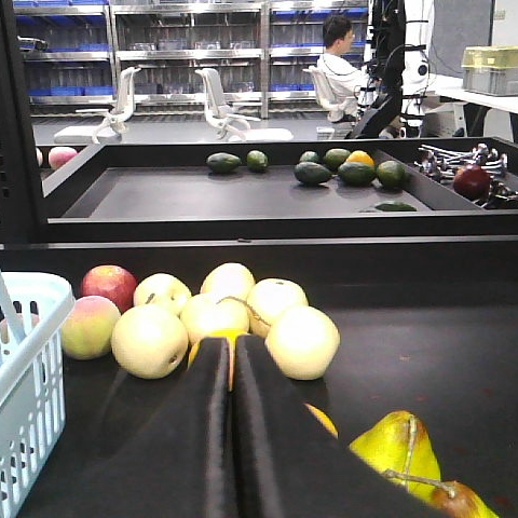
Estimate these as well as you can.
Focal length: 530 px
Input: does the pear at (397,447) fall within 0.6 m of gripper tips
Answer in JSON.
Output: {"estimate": true}
